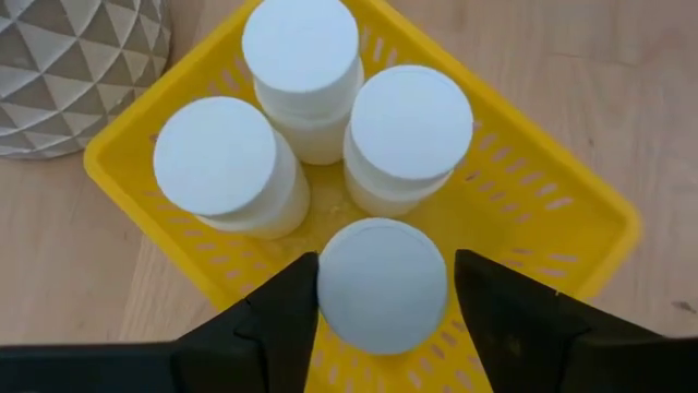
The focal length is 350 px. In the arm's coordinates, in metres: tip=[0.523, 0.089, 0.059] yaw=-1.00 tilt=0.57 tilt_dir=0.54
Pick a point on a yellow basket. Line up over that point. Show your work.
Yellow basket: at (115, 178)
Where the gripper would land: (384, 262)
Gap right in the image ≈ -0.086 m
Gap up in the image ≈ 0.025 m
Image right, in the arm's axes = (cos(yaw), sin(yaw)) = (cos(-1.00), sin(-1.00)) = (0.540, -0.841)
Image up, in the arm's axes = (-sin(yaw), cos(yaw)) = (0.841, 0.540)
Move = gap right * image right + gap up * image up = -0.086 * (0.540, -0.841) + 0.025 * (0.841, 0.540) = (-0.025, 0.086) m
Goal = tip + move = (0.523, 0.089) + (-0.025, 0.086) = (0.498, 0.175) m
Distance to move = sqrt((-0.025)^2 + 0.086^2) = 0.090 m
Lined up already (within 0.02 m)? 0.090 >= 0.02, so no
